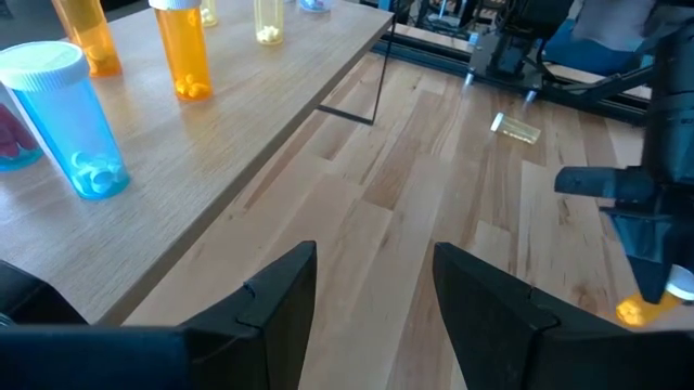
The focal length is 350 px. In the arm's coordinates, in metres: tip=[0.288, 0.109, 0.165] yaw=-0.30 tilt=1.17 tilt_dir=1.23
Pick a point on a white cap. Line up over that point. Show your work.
White cap: at (41, 65)
Going straight down, the gripper lands: below the picture
Offset right in the picture: about -0.123 m
Offset up in the picture: about 0.055 m
Picture right, in the arm's axes = (cos(yaw), sin(yaw)) = (cos(-0.30), sin(-0.30)) = (0.955, -0.296)
Picture up, in the arm's axes = (-sin(yaw), cos(yaw)) = (0.296, 0.955)
Move = offset right * picture right + offset up * picture up = -0.123 * (0.955, -0.296) + 0.055 * (0.296, 0.955) = (-0.101, 0.089) m
Goal = tip + move = (0.288, 0.109) + (-0.101, 0.089) = (0.187, 0.198) m
Distance to move = sqrt((-0.101)^2 + 0.089^2) = 0.135 m
Already lined up (within 0.02 m)? 0.135 >= 0.02, so no
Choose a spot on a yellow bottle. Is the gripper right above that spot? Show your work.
Yellow bottle: at (271, 21)
Going straight down, the gripper lands: below the picture
Offset right in the picture: about -0.075 m
Offset up in the picture: about 0.248 m
Picture right, in the arm's axes = (cos(yaw), sin(yaw)) = (cos(-0.30), sin(-0.30)) = (0.955, -0.296)
Picture up, in the arm's axes = (-sin(yaw), cos(yaw)) = (0.296, 0.955)
Move = offset right * picture right + offset up * picture up = -0.075 * (0.955, -0.296) + 0.248 * (0.296, 0.955) = (0.002, 0.259) m
Goal = tip + move = (0.288, 0.109) + (0.002, 0.259) = (0.290, 0.368) m
Distance to move = sqrt(0.002^2 + 0.259^2) = 0.259 m
Lined up (within 0.02 m)? 0.259 >= 0.02, so no
